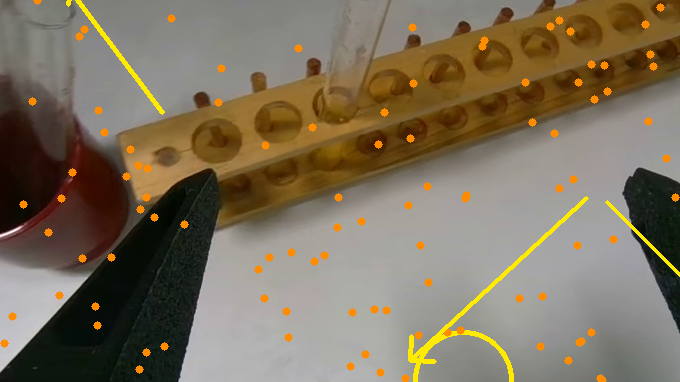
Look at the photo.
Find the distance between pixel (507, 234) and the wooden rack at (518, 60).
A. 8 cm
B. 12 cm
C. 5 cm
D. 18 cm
B
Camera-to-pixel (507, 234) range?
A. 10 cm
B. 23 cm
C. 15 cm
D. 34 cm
D
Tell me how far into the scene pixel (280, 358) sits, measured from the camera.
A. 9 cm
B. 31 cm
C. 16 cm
B
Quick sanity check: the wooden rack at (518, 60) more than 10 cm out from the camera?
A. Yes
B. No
A
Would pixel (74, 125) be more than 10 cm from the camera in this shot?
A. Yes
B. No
A
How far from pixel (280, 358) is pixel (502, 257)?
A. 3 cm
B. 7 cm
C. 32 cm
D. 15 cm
D
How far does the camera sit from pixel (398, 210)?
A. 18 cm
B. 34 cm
B
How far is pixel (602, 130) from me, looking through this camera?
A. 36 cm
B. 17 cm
A
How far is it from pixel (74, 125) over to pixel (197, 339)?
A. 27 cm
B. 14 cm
B
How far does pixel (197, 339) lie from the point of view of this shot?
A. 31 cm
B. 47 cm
A
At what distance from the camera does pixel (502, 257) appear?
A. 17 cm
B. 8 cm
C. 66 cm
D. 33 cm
D
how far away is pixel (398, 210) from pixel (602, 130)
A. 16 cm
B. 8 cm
A
